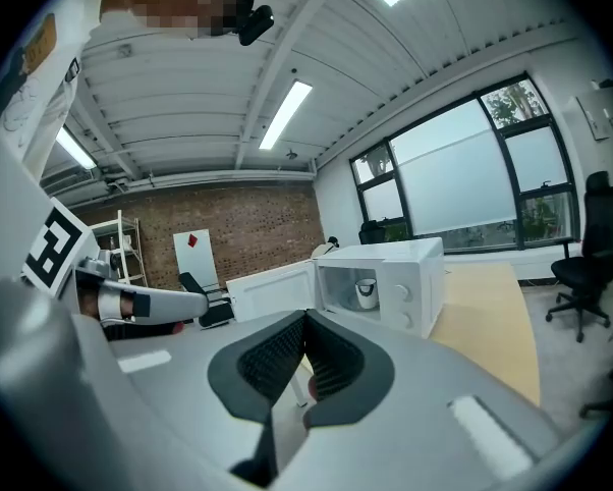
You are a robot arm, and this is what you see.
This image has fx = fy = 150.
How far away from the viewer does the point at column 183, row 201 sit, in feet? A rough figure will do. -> 8
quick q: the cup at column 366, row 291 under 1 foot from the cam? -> No.
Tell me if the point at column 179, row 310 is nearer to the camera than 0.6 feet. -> Yes.
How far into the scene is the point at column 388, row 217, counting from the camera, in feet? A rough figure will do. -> 9
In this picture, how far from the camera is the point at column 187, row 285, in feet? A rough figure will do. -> 5
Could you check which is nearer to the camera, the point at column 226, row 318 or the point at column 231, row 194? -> point at column 226, row 318
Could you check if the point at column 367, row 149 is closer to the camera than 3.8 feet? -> No.
